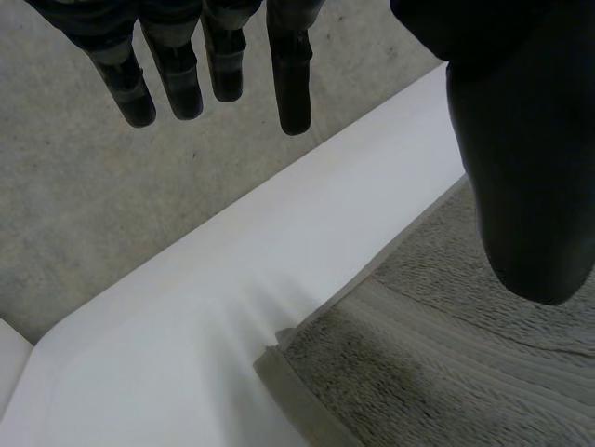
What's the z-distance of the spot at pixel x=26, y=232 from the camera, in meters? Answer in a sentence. The spot at pixel x=26, y=232 sits about 0.514 m away.
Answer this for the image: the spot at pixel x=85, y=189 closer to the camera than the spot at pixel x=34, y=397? No.
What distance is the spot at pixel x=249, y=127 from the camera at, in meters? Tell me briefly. Around 0.612 m.
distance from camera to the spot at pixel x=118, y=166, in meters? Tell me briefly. Somewhere near 0.543 m.
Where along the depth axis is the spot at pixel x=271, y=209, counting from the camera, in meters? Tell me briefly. Maybe 0.526 m.
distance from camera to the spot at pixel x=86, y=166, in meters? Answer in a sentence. It's roughly 0.526 m from the lens.
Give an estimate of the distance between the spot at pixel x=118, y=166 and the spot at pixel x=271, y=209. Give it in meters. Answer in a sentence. I'd say 0.239 m.
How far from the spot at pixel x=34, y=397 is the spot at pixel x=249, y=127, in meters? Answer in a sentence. The distance is about 0.462 m.
